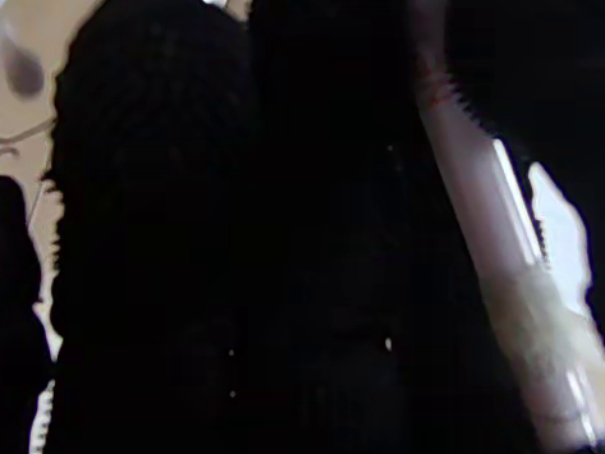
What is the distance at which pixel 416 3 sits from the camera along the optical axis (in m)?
0.093

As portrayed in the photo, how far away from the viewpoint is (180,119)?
0.077m

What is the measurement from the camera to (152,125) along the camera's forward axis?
7.6 centimetres

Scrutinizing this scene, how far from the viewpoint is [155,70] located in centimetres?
7.7
